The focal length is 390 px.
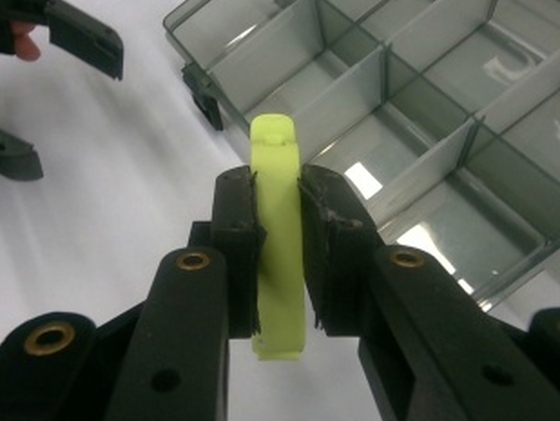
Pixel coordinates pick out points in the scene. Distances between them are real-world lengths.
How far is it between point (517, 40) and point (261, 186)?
0.558 ft

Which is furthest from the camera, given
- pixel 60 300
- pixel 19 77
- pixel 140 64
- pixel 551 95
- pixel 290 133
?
pixel 19 77

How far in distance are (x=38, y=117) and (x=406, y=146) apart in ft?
0.810

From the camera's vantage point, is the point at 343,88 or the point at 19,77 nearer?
the point at 343,88

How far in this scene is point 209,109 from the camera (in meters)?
0.199

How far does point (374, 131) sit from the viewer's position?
0.198m

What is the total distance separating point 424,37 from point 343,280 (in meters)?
0.144

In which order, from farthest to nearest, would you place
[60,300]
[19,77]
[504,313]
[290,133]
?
[19,77] > [60,300] > [504,313] > [290,133]

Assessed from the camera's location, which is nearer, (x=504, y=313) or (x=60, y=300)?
(x=504, y=313)

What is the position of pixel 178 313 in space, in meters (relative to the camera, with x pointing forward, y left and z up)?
(0.057, 0.015, -0.015)

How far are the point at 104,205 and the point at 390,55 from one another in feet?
0.567

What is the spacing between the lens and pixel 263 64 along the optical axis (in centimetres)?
19.9

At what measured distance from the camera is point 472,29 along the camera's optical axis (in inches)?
7.83

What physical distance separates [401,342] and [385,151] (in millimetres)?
144

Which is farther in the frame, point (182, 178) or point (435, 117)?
point (182, 178)

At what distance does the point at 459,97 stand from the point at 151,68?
0.184m

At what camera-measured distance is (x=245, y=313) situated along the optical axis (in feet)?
0.252

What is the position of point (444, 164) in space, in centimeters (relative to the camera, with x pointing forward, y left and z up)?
(16.5, -6.6, 1.9)

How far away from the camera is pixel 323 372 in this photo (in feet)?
0.556

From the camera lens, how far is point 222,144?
218 mm

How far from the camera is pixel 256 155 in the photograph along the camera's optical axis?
0.097 metres

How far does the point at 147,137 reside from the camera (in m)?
0.234

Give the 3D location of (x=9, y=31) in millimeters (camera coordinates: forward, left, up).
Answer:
(185, 136, 90)
